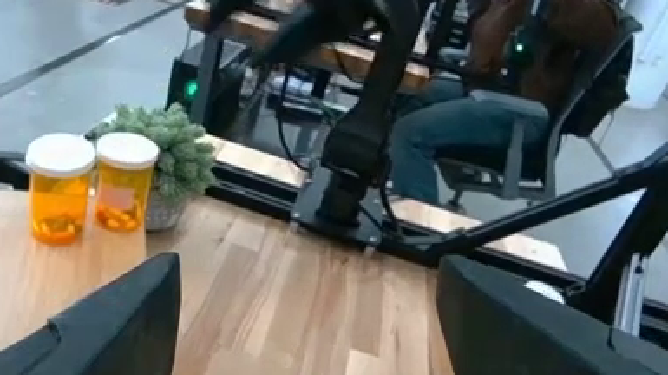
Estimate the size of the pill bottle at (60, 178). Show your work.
Physical span ~ 7.9 cm
Endpoints: (60, 134), (60, 243)
Span in pixels = 243 - 134 = 109 px
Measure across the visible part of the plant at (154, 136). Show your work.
Physical span ~ 13.6 cm
Endpoints: (121, 106), (208, 184)
Span in pixels = sqrt((208 - 121)**2 + (184 - 106)**2) = 117 px
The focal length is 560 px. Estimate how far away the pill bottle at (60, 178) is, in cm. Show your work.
Depth = focal length * physical span / span in pixels = 560 * 7.9 / 109 = 40.6 cm
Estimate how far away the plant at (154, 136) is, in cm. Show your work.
Depth = focal length * physical span / span in pixels = 560 * 13.6 / 117 = 65.1 cm
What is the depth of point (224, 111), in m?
2.316
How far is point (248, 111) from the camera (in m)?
2.615
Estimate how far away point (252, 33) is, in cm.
172.8
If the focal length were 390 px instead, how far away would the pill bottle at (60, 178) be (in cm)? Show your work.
Depth = focal length * physical span / span in pixels = 390 * 7.9 / 109 = 28.3 cm
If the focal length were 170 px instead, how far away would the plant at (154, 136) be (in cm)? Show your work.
Depth = focal length * physical span / span in pixels = 170 * 13.6 / 117 = 19.8 cm
